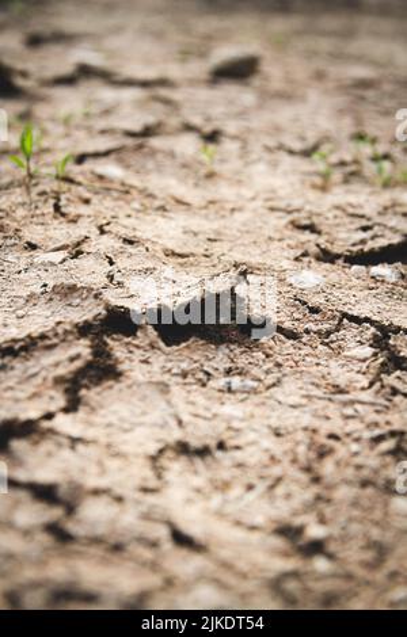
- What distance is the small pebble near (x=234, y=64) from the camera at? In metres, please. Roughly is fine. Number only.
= 0.60
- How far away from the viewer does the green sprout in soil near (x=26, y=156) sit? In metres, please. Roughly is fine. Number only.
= 0.43
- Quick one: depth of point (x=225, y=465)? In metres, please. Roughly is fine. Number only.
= 0.33
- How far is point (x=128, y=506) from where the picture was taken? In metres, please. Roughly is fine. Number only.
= 0.31
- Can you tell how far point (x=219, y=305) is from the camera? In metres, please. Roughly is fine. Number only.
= 0.38
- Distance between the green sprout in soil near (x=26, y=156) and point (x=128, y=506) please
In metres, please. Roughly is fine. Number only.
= 0.23
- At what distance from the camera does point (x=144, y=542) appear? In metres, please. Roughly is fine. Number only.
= 0.31
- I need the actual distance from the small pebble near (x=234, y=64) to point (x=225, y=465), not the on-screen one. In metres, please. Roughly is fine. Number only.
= 0.39
